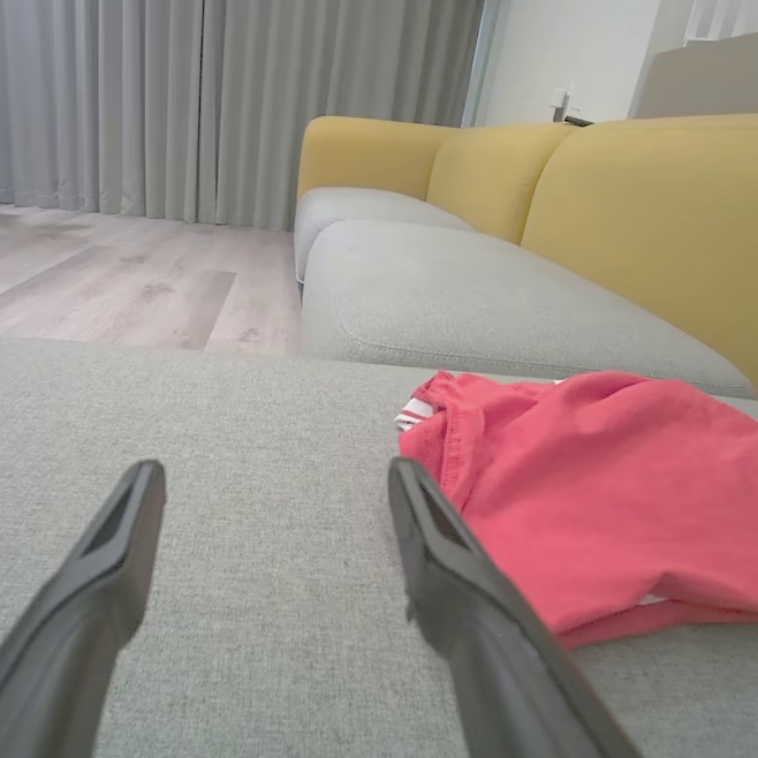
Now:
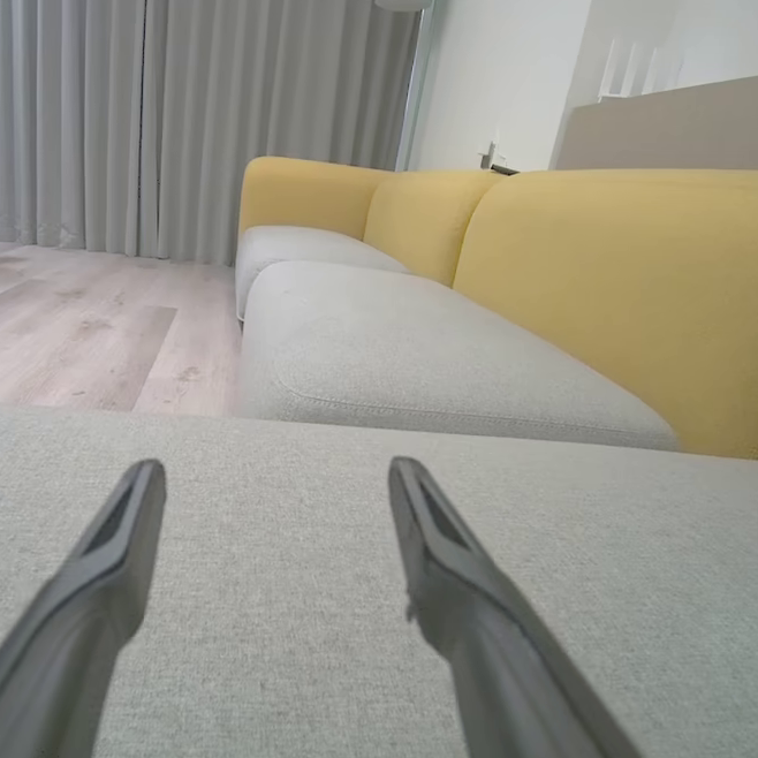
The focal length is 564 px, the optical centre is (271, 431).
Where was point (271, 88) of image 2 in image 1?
[332, 45]
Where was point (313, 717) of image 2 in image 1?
[393, 587]
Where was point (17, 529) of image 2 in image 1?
[117, 434]
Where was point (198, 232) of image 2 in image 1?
[256, 197]
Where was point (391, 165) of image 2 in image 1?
[456, 121]
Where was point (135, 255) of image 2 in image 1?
[194, 221]
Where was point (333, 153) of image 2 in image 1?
[395, 113]
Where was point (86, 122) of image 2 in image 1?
[147, 88]
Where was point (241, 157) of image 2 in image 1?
[300, 120]
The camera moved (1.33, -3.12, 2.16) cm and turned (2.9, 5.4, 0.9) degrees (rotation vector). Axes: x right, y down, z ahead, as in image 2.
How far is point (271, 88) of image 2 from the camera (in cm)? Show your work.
Match in image 1: (332, 45)
Lens distortion: small
With the camera's turn undone = (332, 45) rotated by (-2.9, -5.4, -0.9) degrees = (272, 87)
Shift in x = 272 - 271 = 1 px, too small to triangulate
Depth by eye ≈ 328.8 cm
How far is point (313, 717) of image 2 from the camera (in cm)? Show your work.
Match in image 1: (393, 587)
Lens distortion: small
With the camera's turn undone = (393, 587) rotated by (-2.9, -5.4, -0.9) degrees = (342, 614)
Shift in y = 614 - 717 = -103 px
Pixels from centre = 614 - 431 = 183 px
Depth = (focal length × move down - pixels from centre × move ahead) / shift = (564 × (-3.12) - 183 × 2.16) / (-103) = (-1759.68 - 395.28) / (-103) = -2154.96 / (-103) = 20.9 cm
